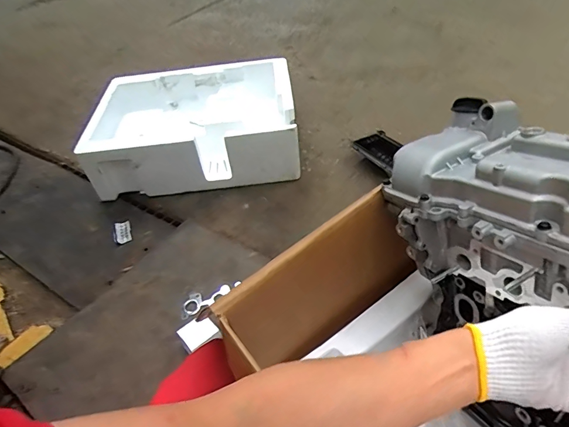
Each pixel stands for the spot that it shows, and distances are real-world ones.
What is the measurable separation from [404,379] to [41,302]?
3.670 ft

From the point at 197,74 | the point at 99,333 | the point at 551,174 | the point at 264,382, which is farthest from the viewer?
the point at 197,74

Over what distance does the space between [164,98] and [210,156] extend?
391 millimetres

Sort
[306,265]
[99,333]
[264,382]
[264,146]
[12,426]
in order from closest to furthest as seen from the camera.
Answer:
1. [12,426]
2. [264,382]
3. [306,265]
4. [99,333]
5. [264,146]

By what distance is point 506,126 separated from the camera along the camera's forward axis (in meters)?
0.571

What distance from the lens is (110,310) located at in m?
1.083

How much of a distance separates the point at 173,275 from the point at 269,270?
0.690 meters

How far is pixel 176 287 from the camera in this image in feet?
3.754

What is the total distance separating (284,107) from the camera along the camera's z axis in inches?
56.14

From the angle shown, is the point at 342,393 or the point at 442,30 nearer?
the point at 342,393

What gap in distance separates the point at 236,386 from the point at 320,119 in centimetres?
155.7

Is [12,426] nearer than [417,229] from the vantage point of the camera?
Yes

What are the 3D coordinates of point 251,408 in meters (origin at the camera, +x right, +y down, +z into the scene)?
(-0.027, 0.161, 0.329)

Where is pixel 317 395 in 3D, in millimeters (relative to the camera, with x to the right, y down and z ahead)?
(29, 157, 346)

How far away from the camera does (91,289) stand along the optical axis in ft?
3.783

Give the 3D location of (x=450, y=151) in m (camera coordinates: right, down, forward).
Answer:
(0.234, -0.088, 0.561)

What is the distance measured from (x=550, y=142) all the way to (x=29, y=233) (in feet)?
4.708

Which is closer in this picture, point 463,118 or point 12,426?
point 12,426

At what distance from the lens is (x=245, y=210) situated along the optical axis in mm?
1334

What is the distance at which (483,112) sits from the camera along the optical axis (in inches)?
22.62

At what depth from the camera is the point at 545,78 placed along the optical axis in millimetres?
1691

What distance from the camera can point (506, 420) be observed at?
616mm

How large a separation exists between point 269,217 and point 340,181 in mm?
293
